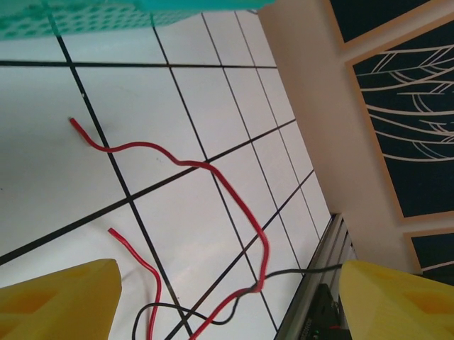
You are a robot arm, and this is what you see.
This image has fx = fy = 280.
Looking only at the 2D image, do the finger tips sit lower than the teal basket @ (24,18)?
yes
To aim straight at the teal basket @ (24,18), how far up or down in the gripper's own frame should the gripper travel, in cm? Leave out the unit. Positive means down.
-7.9
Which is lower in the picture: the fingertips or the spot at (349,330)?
the spot at (349,330)
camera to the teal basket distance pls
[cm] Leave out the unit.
12.8
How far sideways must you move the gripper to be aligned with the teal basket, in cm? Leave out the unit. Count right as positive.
-9.5
